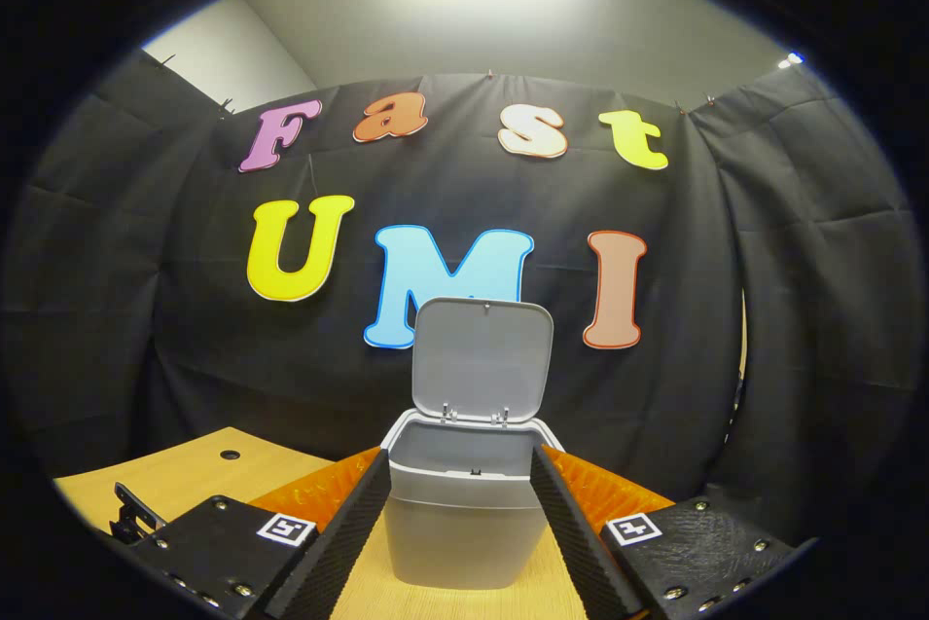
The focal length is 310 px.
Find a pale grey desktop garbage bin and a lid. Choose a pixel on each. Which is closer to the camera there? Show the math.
Pale grey desktop garbage bin: pixel (464, 517), depth ≈ 23.6 cm
Lid: pixel (482, 337), depth ≈ 41.8 cm
Depths: 23.6 < 41.8
Closer to the camera: pale grey desktop garbage bin
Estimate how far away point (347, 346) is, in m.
0.66
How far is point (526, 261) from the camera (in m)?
0.64
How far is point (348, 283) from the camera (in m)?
0.67
